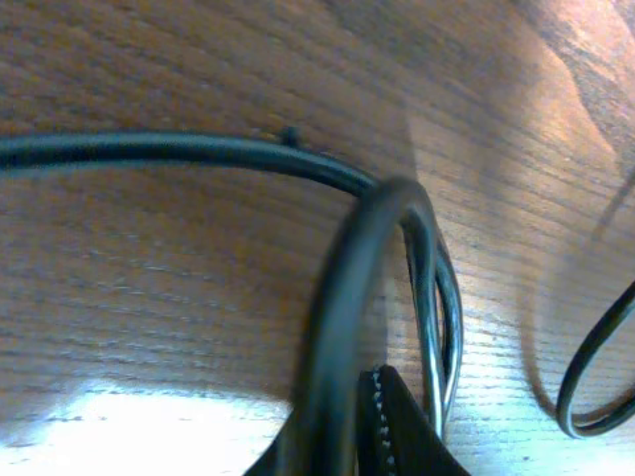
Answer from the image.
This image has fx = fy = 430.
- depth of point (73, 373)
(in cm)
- It's roughly 7.4 cm from the lens.
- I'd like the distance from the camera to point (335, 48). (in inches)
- I'd say 2.6 in.
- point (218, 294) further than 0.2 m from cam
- nope
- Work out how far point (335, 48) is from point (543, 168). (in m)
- They're about 0.057 m apart.
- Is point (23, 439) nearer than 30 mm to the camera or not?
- nope
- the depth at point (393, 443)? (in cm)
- I'd say 6.1 cm.
